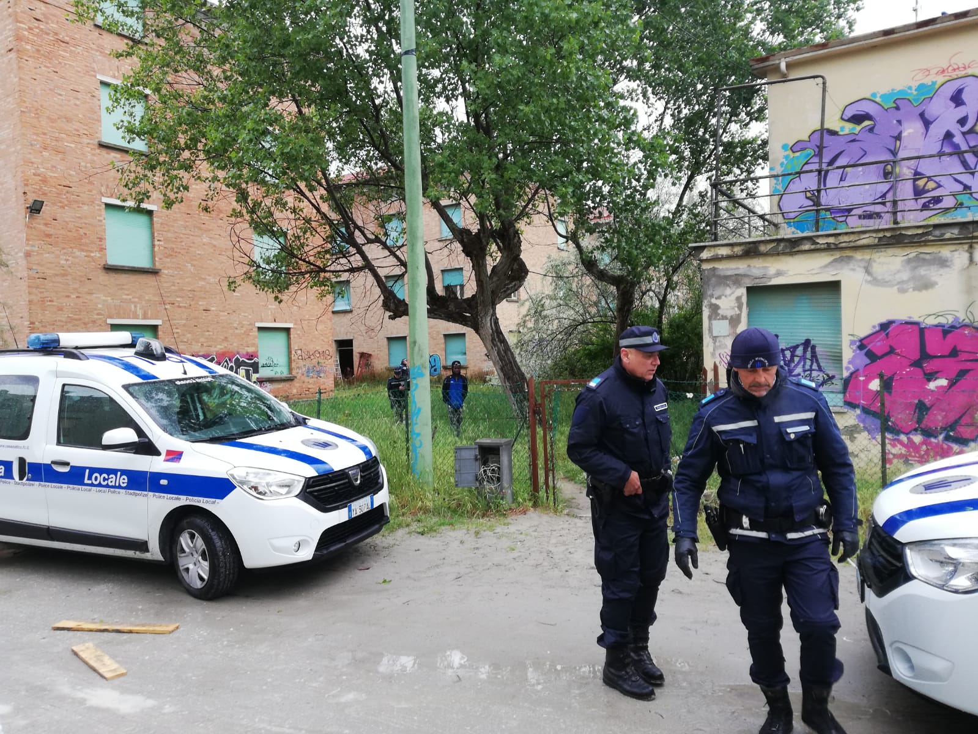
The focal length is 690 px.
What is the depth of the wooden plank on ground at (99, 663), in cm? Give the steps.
Opposite edges: (77, 644), (118, 677)
Physical span: about 30.2 cm
Apparent span = sqrt((118 - 77)^2 + (677 - 644)^2) = 53 px
Distance = focal length * physical span / apparent span = 690 * 30.2 / 53 = 393.2 cm
